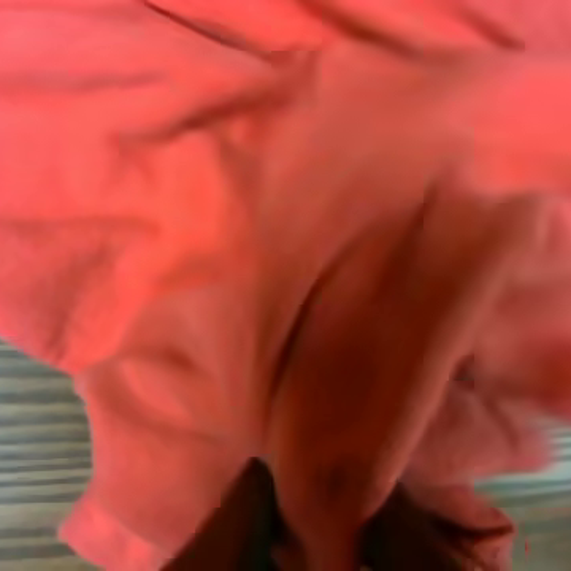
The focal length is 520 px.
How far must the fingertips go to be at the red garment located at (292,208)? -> 12.8 cm.
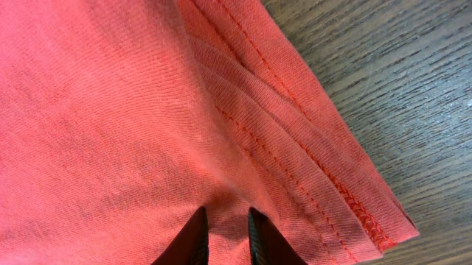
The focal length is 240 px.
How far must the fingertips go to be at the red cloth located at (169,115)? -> 4.8 cm.
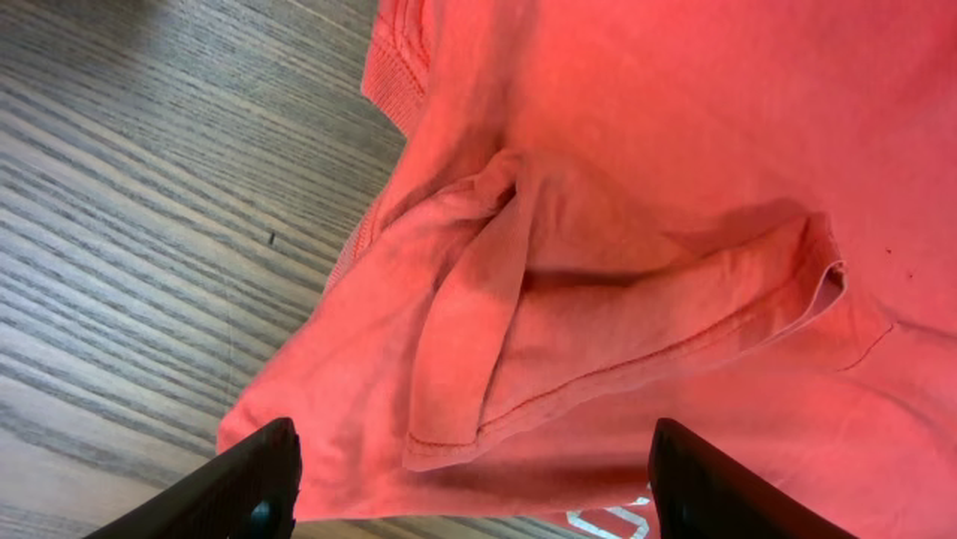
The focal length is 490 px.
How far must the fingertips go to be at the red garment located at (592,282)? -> 10.5 cm.
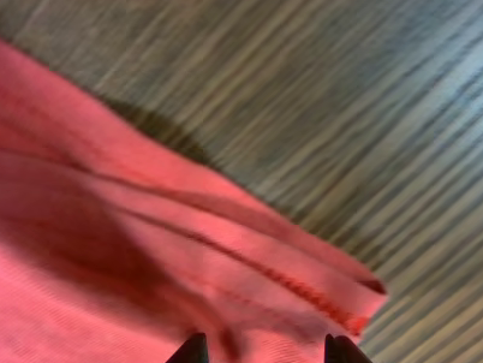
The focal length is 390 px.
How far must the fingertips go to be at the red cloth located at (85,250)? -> 5.3 cm.
